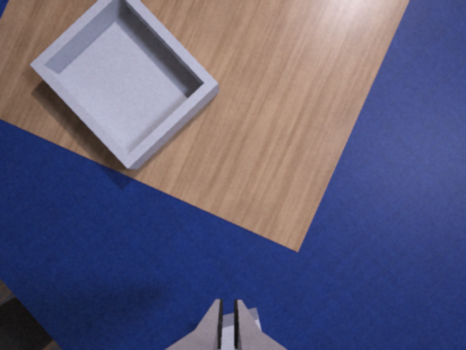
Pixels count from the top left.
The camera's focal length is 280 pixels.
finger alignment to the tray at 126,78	7.5 cm left and 14.3 cm up
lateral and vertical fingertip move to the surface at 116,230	8.4 cm left and 3.2 cm up
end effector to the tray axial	5.4 cm
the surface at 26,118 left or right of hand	left
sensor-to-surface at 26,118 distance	20.8 cm
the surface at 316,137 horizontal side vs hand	right
